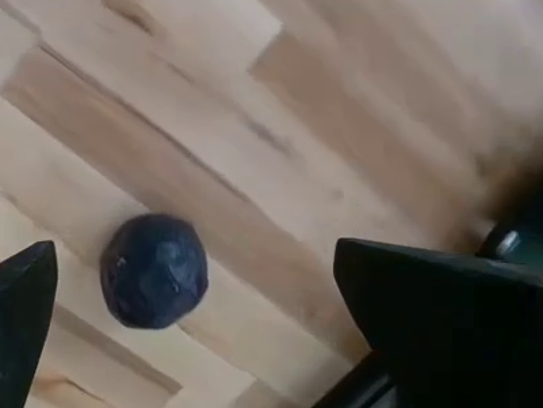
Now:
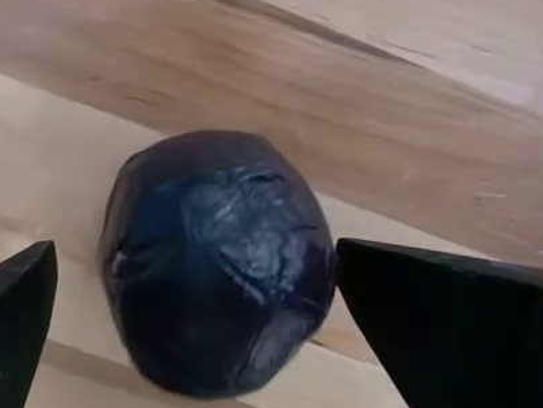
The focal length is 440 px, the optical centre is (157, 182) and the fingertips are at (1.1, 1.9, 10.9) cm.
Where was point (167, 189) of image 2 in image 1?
[151, 238]
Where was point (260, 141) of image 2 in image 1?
[190, 227]
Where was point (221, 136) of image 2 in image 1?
[176, 221]
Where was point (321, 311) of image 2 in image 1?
[194, 297]
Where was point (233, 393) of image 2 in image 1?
[155, 326]
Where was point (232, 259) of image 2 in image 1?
[171, 271]
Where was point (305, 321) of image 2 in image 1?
[187, 299]
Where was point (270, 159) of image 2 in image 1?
[193, 236]
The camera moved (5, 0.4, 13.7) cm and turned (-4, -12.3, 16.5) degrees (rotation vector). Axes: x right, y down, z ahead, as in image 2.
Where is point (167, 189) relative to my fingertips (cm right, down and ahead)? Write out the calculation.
Same point in image 1: (151, 238)
Lens distortion: small
With the camera's turn undone = (151, 238) rotated by (4, 12.3, -16.5) degrees = (257, 194)
Disparity in x = 257 - 167 = 90 px
Pixels from centre = 257 - 157 = 100 px
Depth = (focal length * move right - pixels from centre * move ahead) / disparity = (440 * 5 - 100 * 13.7) / 90 = (2200 - 1370) / 90 = 830 / 90 = 9.2 cm
Right of the camera = (x - centre x) * depth / focal length = (167 - 157) * 9.2 / 440 = 0.2 cm
Down from the camera = (y - centre y) * depth / focal length = (189 - 182) * 9.2 / 440 = 0.1 cm
Offset = (right, down, depth) - fingertips = (0.2, 0.1, 9.2) - (1.1, 1.9, 10.9) = (-0.9, -1.8, -1.7) cm
Between the fingers? no
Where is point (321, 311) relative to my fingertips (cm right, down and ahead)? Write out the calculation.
Same point in image 1: (194, 297)
Lens distortion: small
With the camera's turn undone = (194, 297) rotated by (4, 12.3, -16.5) degrees = (318, 240)
Disparity in y = 240 - 311 = -71 px
Pixels from centre = 240 - 182 = 58 px
Depth = (focal length * move down - pixels from centre * move ahead) / disparity = (440 * 0.4 - 58 * 13.7) / (-71) = (176 - 794.6) / (-71) = -618.6 / (-71) = 8.7 cm
Right of the camera = (x - centre x) * depth / focal length = (321 - 157) * 8.7 / 440 = 3.2 cm
Down from the camera = (y - centre y) * depth / focal length = (311 - 182) * 8.7 / 440 = 2.6 cm
Offset = (right, down, depth) - fingertips = (3.2, 2.6, 8.7) - (1.1, 1.9, 10.9) = (2.1, 0.7, -2.2) cm
Between the fingers? maybe
